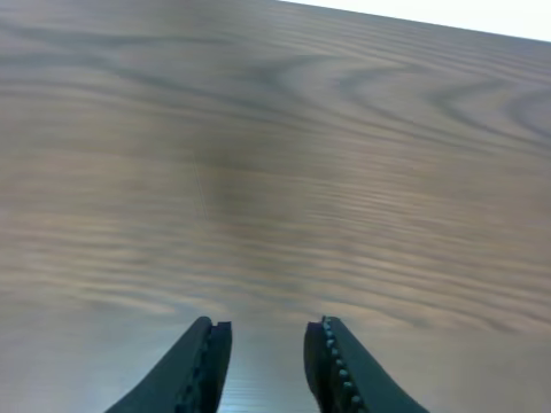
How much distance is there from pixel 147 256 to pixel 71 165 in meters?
0.116

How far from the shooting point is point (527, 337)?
1.231 ft

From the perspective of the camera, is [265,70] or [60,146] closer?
[60,146]

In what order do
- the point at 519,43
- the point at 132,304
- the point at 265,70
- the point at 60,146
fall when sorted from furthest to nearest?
the point at 519,43 > the point at 265,70 > the point at 60,146 > the point at 132,304

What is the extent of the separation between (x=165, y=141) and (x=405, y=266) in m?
0.271

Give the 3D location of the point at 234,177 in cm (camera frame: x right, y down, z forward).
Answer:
(-4.1, -2.9, 37.3)

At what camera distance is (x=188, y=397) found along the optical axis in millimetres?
65

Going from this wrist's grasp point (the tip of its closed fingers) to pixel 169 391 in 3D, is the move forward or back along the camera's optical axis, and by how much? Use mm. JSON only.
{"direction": "back", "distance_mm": 36}

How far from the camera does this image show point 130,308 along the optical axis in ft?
1.089

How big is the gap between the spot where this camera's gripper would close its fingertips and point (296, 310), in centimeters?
26.5

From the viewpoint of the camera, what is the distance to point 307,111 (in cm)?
40.0

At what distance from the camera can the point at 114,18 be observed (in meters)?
0.396

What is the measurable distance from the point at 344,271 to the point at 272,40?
0.863 feet

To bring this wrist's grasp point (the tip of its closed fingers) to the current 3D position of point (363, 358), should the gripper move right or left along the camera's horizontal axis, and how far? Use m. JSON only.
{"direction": "right", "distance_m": 0.019}

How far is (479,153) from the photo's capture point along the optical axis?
41.7 cm

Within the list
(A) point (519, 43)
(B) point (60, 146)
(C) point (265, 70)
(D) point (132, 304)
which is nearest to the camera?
(D) point (132, 304)

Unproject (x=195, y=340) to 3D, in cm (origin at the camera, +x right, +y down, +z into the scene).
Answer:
(-1.7, 2.8, 7.8)

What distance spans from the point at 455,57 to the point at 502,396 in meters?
0.369

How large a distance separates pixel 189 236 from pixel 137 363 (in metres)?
0.119

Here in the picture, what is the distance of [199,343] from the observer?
0.077 metres

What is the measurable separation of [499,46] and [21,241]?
1.860ft

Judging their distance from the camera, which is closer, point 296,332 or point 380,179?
point 296,332

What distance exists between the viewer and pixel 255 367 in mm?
335

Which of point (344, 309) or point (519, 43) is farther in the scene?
point (519, 43)

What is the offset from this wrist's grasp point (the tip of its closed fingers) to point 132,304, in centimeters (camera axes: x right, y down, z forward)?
(-12.6, 5.5, 23.8)

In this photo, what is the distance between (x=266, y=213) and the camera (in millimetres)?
369

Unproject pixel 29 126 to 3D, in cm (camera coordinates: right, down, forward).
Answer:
(-24.0, -7.8, 35.7)
